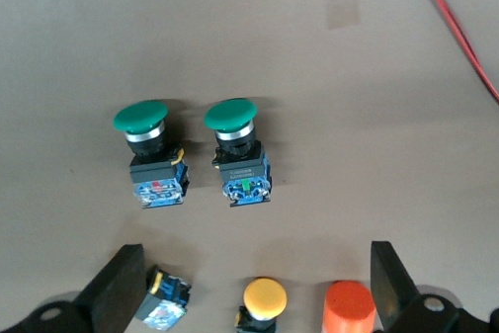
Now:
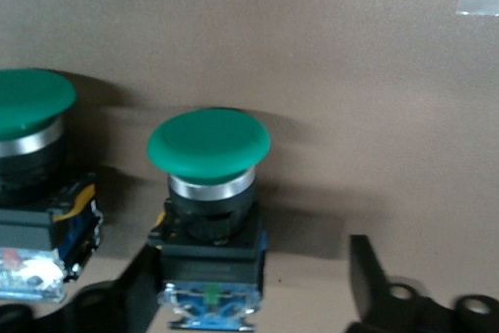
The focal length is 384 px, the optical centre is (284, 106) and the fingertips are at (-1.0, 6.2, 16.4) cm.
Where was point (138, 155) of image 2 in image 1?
[199, 131]
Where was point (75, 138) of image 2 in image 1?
[169, 130]
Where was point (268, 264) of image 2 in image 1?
[274, 174]
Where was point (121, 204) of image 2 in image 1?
[196, 157]
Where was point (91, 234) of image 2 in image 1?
[185, 175]
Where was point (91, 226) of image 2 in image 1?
[185, 170]
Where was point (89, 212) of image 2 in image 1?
[182, 164]
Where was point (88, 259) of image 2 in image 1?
[187, 188]
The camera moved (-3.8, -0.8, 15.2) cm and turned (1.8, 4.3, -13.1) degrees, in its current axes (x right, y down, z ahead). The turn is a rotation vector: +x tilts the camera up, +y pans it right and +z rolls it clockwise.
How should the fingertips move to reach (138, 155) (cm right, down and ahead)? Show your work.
Same point in image 1: (199, 131)
Lens distortion: small
With the camera's turn undone = (199, 131) rotated by (-1.8, -4.3, 13.1) degrees = (163, 120)
Disparity in y = 120 − 155 = -35 px
Pixels from centre = 120 − 106 = 14 px
Depth = (focal length × move down − pixels from centre × move ahead) / disparity = (384 × (-0.8) − 14 × 15.2) / (-35) = (-307.2 − 212.8) / (-35) = -520 / (-35) = 14.9 cm
Right of the camera = (x − centre x) × depth / focal length = (138 − 284) × 14.9 / 384 = -5.7 cm
Down from the camera = (y − centre y) × depth / focal length = (155 − 106) × 14.9 / 384 = 1.9 cm
Offset = (right, down, depth) − fingertips = (-5.7, 1.9, 14.9) − (-1.0, 6.2, 16.4) = (-4.7, -4.3, -1.5) cm
Between the fingers? no
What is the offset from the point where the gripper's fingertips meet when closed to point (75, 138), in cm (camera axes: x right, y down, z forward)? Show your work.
Same point in image 1: (169, 130)
Lens distortion: small
With the camera's turn undone = (169, 130) rotated by (-1.8, -4.3, 13.1) degrees = (133, 112)
Disparity in x = 133 − 75 = 58 px
Pixels from centre = 133 − 284 = -151 px
Depth = (focal length × move right − pixels from centre × move ahead) / disparity = (384 × (-3.8) − (-151) × 15.2) / 58 = (-1459.2 − (-2295.2)) / 58 = 836 / 58 = 14.4 cm
Right of the camera = (x − centre x) × depth / focal length = (75 − 284) × 14.4 / 384 = -7.8 cm
Down from the camera = (y − centre y) × depth / focal length = (138 − 106) × 14.4 / 384 = 1.2 cm
Offset = (right, down, depth) − fingertips = (-7.8, 1.2, 14.4) − (-1.0, 6.2, 16.4) = (-6.8, -5.0, -2.0) cm
Between the fingers? no
